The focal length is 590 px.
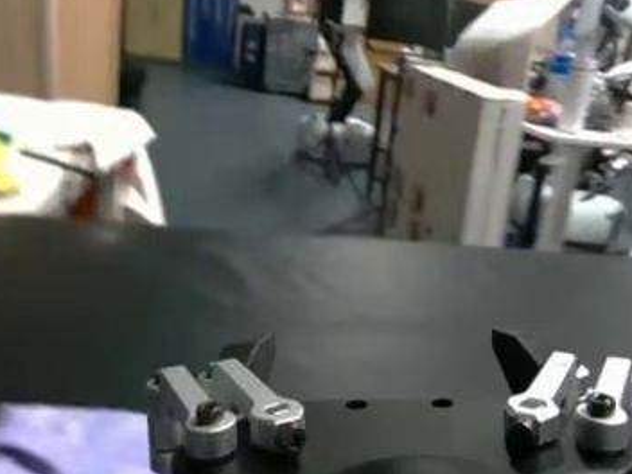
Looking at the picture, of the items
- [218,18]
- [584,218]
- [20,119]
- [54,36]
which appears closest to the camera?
[20,119]

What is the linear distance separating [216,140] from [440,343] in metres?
3.815

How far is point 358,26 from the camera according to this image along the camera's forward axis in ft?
10.310

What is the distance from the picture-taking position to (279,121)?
16.183ft

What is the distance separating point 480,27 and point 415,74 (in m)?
1.288

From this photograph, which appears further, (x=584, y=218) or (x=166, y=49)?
(x=166, y=49)

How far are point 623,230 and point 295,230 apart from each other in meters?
1.909

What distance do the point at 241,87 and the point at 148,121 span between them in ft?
6.697

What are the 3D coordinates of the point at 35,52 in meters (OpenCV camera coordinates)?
(-0.914, -0.603, 1.963)

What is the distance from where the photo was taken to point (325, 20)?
316.6cm

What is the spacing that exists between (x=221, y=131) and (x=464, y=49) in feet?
6.921

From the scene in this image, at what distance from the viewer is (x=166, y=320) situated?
1.587 ft

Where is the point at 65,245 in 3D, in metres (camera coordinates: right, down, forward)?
(-0.241, 0.007, 0.591)

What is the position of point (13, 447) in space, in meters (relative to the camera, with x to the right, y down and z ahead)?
(-0.155, 0.108, 0.321)

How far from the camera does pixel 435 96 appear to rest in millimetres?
1645

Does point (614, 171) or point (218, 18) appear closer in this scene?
point (614, 171)

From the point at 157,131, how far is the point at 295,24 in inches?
97.69

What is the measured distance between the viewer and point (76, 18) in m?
2.109

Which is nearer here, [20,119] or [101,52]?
[20,119]

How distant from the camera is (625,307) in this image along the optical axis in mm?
577

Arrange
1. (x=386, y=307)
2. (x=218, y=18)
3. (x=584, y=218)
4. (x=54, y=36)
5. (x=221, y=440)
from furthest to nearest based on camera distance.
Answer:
(x=218, y=18) → (x=584, y=218) → (x=54, y=36) → (x=386, y=307) → (x=221, y=440)

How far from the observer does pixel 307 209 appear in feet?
10.058

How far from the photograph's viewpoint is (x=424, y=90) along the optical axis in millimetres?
1731
